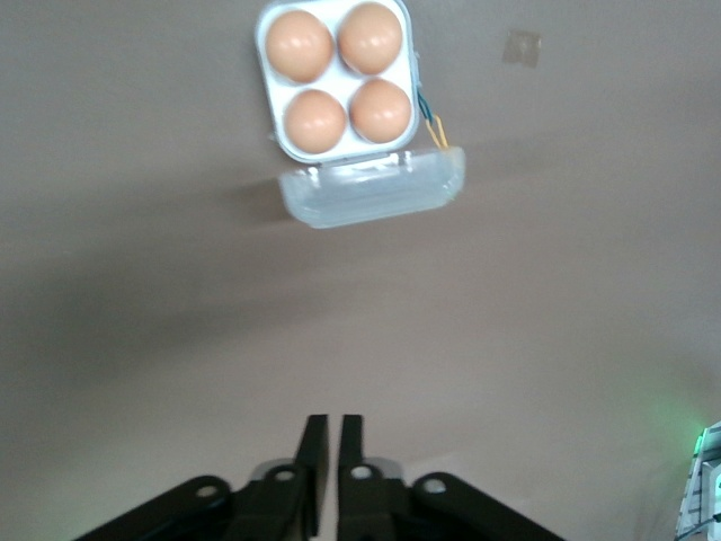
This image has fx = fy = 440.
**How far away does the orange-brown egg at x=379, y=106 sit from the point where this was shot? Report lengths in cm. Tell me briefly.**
Roughly 29 cm.

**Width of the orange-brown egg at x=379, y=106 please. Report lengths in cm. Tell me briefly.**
4 cm

